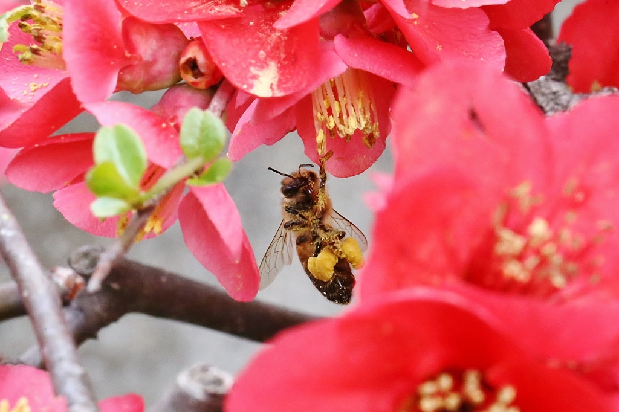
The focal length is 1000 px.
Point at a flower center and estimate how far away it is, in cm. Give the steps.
Position in the image: (540, 245)
Opposite edges: (470, 271), (610, 223)
Apparent size = √((610 − 470)² + (271 − 223)²) = 148 px
Actual size ≈ 1.2 cm
Distance from the camera = focal length × actual size ÷ apparent size = 1000 × 1.2 ÷ 148 = 8.1 cm
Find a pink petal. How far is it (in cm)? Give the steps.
Position in the image: (471, 126)
Opposite edges: (395, 103), (548, 152)
Apparent size = √((548 − 395)² + (152 − 103)²) = 161 px
Actual size ≈ 1.3 cm
Distance from the camera = focal length × actual size ÷ apparent size = 1000 × 1.3 ÷ 161 = 8.1 cm
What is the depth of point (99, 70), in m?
0.102
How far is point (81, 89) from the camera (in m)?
0.100
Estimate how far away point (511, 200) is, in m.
0.081
